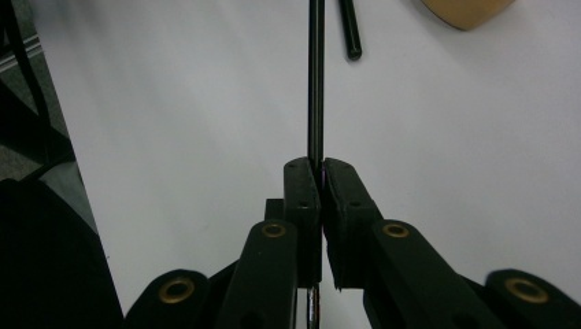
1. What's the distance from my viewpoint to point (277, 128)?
223 mm.
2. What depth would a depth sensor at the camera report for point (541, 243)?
184 mm.
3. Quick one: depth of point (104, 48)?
260 mm.
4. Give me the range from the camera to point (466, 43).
228 mm.
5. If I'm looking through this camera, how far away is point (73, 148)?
234 mm.
